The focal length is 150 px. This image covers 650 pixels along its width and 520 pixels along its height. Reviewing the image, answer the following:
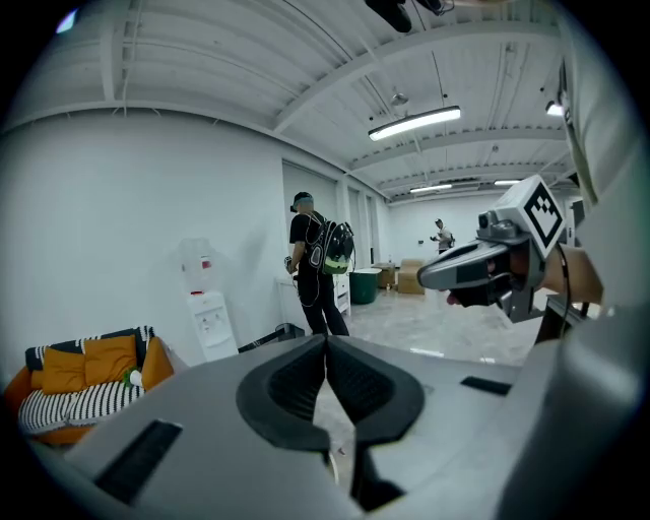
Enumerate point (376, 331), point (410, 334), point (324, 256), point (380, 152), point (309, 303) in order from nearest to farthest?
point (324, 256)
point (309, 303)
point (410, 334)
point (376, 331)
point (380, 152)

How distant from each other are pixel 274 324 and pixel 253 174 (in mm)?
2047

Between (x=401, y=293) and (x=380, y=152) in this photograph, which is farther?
(x=401, y=293)

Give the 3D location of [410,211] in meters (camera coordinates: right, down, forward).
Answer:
(3.115, -1.753, 5.008)

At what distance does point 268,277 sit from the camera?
193.1 centimetres

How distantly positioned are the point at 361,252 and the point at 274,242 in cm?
283.5

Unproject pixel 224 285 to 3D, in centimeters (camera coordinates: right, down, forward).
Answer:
(-110.1, 28.7, 150.6)

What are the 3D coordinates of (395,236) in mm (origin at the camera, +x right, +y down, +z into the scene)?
(2668, -902, 5453)

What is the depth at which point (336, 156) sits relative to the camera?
2827 mm

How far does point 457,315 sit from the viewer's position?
194.6cm

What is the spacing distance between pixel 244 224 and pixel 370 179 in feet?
12.688

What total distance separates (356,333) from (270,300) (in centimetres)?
126.4

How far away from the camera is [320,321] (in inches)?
58.38

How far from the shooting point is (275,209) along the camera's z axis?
2.027 meters

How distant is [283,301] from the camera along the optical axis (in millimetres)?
1997

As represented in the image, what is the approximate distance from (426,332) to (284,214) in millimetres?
2587

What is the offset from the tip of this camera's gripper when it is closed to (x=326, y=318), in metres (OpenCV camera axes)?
(0.009, 0.552, 1.416)

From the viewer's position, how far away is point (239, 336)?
1591 millimetres

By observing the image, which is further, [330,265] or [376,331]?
[376,331]

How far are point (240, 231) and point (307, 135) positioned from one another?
194.2 cm

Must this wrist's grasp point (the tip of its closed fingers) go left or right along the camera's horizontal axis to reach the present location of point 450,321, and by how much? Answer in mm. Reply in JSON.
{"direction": "right", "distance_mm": 1884}

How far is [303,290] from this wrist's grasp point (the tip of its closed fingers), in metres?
1.328

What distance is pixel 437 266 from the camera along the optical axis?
15.4cm

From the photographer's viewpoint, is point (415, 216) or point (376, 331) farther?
point (415, 216)

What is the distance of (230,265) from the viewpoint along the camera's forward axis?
61.21 inches

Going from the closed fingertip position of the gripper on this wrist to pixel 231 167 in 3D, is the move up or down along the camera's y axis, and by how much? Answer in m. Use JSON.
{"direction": "up", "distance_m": 1.176}

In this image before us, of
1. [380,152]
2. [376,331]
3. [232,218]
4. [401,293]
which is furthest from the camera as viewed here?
[401,293]
